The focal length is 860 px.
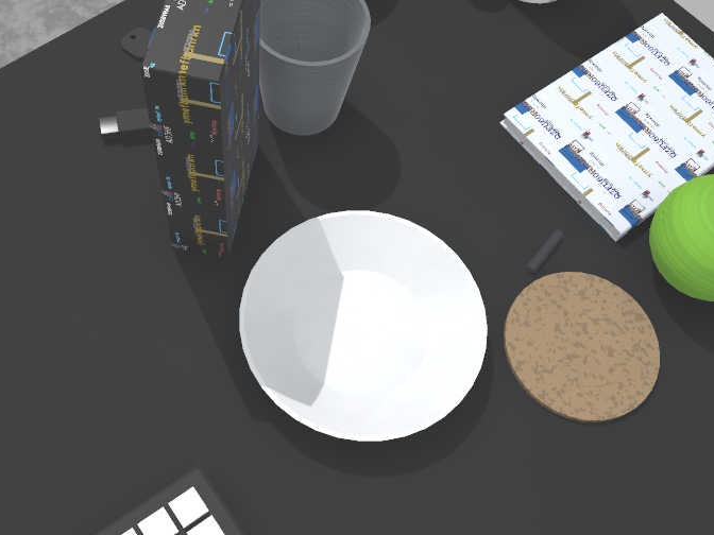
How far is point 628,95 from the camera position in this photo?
2.114 ft

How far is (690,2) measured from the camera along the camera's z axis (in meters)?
1.132

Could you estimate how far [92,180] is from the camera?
0.574m

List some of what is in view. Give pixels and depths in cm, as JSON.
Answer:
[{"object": "coaster", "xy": [581, 346], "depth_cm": 55.6}, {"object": "plate", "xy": [362, 326], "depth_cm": 54.5}, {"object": "book", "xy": [636, 123], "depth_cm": 63.3}]

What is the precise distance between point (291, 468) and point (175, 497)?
0.069 metres

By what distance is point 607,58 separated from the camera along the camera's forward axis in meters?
0.658

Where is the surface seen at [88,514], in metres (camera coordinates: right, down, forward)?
(-0.150, 0.138, 0.480)

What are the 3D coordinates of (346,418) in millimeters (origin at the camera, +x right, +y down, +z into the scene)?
(-6, 89, 505)

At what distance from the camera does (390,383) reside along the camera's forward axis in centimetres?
53.0

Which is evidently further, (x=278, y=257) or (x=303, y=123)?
(x=303, y=123)

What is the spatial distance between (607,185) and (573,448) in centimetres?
19.1

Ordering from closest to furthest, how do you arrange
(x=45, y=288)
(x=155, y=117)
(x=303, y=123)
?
1. (x=155, y=117)
2. (x=45, y=288)
3. (x=303, y=123)

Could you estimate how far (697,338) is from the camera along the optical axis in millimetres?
572

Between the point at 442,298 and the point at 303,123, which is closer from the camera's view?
the point at 442,298

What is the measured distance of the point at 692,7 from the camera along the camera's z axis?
1.134 m

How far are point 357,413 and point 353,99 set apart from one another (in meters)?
0.241

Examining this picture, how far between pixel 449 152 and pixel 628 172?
0.128 m

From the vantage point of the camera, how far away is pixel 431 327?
0.548 metres
